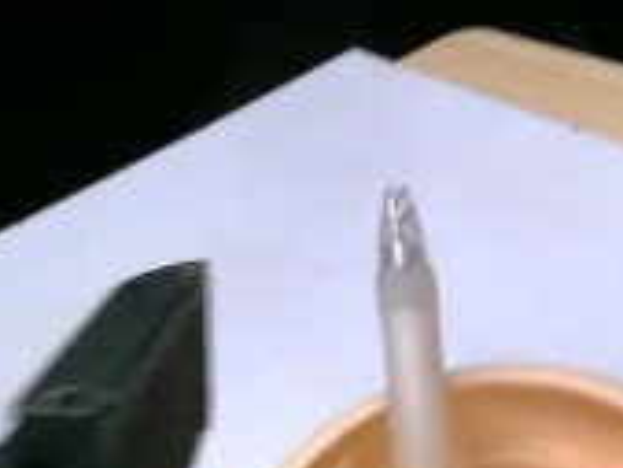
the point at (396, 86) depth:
49.9 cm
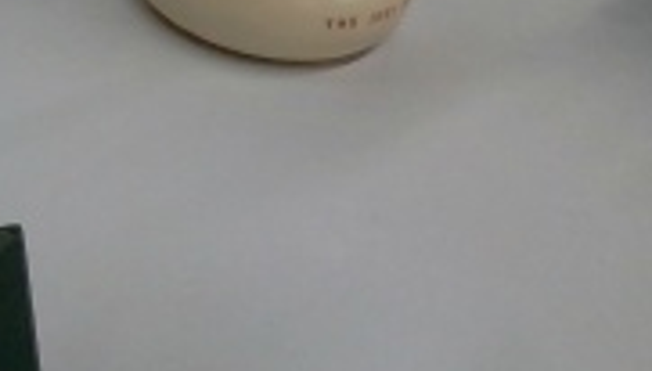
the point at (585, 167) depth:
26.7 cm
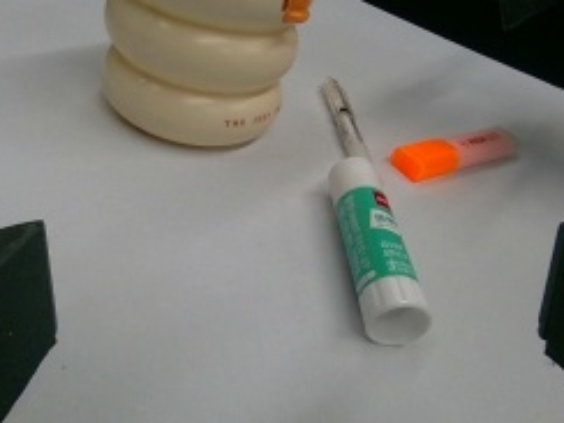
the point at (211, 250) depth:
21.5 cm
